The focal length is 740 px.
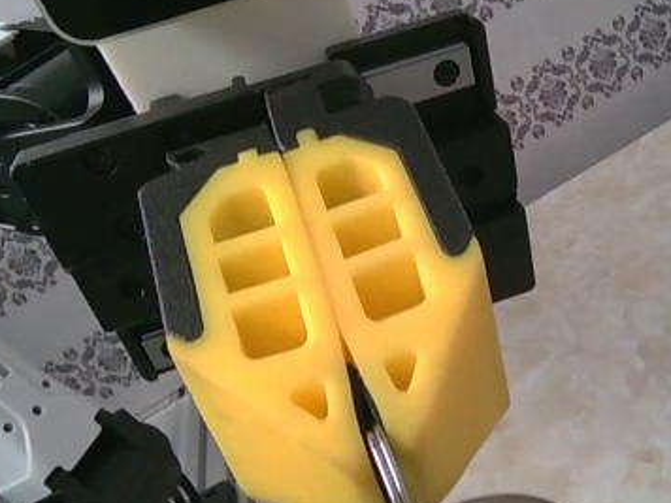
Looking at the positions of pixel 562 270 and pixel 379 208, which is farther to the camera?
pixel 562 270

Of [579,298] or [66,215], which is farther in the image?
[579,298]

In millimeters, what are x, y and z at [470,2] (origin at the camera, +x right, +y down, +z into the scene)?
(130, -238, 721)

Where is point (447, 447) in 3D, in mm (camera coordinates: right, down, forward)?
(16, 29, 106)

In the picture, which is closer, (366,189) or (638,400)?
(366,189)

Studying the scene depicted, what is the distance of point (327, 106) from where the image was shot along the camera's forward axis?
0.145 metres

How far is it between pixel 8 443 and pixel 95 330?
359 mm

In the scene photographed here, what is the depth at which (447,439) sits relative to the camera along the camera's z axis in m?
0.106

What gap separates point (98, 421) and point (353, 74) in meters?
0.383

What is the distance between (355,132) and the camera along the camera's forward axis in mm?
134

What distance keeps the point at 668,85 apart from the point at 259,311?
77.8 cm

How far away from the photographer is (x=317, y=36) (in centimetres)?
15.9

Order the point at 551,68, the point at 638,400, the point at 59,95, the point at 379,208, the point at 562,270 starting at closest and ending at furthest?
the point at 379,208
the point at 59,95
the point at 638,400
the point at 562,270
the point at 551,68

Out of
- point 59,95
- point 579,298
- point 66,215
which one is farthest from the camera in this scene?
point 579,298

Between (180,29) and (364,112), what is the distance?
0.141 ft

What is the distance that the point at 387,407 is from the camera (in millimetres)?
101

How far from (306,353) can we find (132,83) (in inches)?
3.12

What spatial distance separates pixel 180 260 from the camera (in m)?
0.123

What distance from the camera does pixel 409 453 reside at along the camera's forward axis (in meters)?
0.099

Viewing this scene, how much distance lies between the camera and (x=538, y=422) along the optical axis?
0.480m

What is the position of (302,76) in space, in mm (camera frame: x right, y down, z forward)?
(-6, -35, 152)

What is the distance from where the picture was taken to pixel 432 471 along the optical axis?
4.06 inches

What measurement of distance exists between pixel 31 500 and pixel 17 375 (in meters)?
0.073
